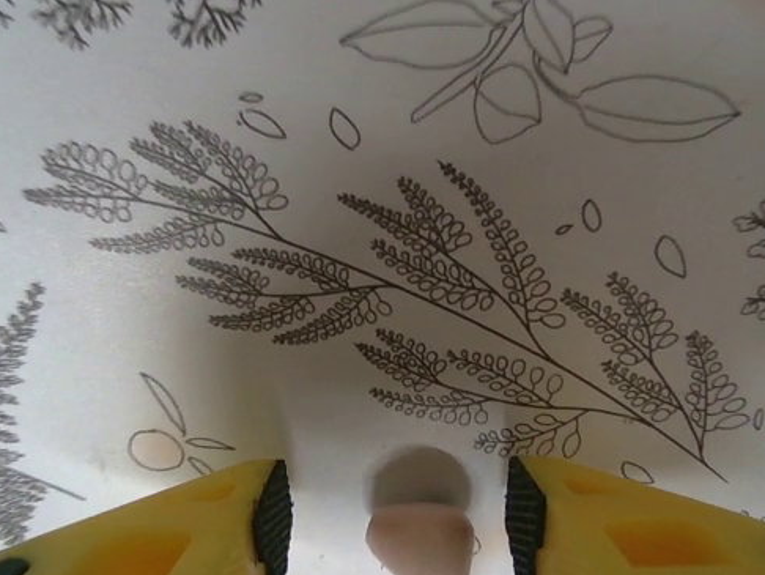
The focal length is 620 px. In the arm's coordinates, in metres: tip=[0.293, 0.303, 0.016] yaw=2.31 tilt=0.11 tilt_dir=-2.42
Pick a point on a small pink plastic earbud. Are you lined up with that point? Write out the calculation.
Small pink plastic earbud: pixel (424, 542)
Going straight down, the gripper lands at: (399, 471)
Error right in the image ~ 0.003 m
Error up in the image ~ -0.008 m
Image right, in the arm's axes = (cos(yaw), sin(yaw)) = (cos(2.31), sin(2.31)) = (-0.674, 0.739)
Image up, in the arm's axes = (-sin(yaw), cos(yaw)) = (-0.739, -0.674)
Move = error right * image right + error up * image up = 0.003 * (-0.674, 0.739) + (-0.008) * (-0.739, -0.674) = (0.004, 0.008) m
Target = tip + move = (0.293, 0.303) + (0.004, 0.008) = (0.297, 0.311) m
Distance to move = sqrt(0.004**2 + 0.008**2) = 0.009 m
Lined up (within 0.02 m)? 0.009 < 0.02, so yes
